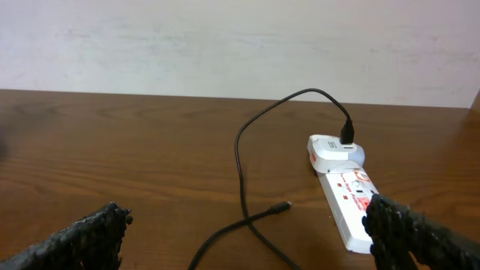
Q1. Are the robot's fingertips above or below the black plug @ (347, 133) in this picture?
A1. Below.

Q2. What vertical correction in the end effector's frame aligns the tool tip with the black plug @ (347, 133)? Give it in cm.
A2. Down: 6.9cm.

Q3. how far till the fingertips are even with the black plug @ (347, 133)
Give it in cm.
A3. Around 23.5cm.

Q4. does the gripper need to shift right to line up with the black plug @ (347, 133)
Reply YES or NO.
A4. YES.

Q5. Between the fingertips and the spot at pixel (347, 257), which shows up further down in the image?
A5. The spot at pixel (347, 257).

